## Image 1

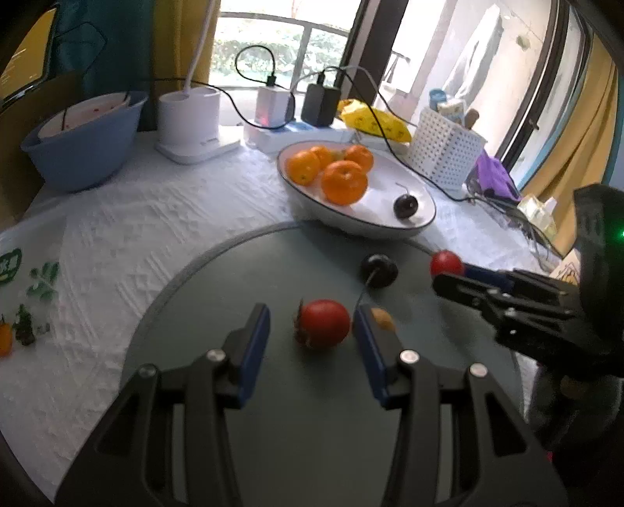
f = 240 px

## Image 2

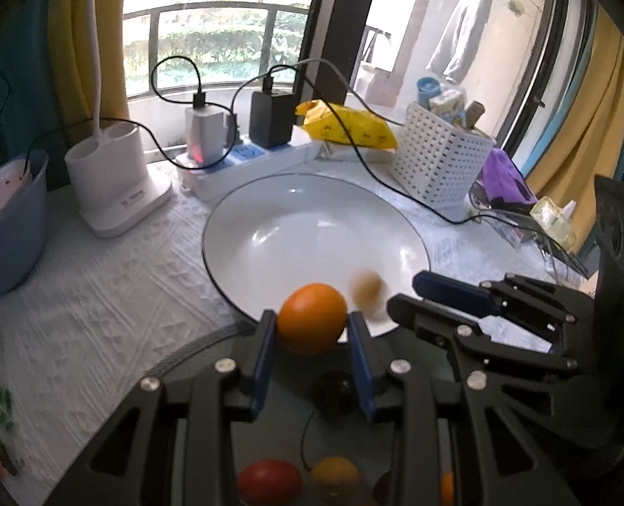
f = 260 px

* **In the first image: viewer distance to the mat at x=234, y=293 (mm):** 148
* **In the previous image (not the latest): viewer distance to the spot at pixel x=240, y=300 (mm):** 146
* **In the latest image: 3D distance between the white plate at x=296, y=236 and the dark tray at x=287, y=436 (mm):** 156
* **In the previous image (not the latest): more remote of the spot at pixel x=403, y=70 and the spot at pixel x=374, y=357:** spot at pixel x=403, y=70
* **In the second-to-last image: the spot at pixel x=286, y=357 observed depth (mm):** 128
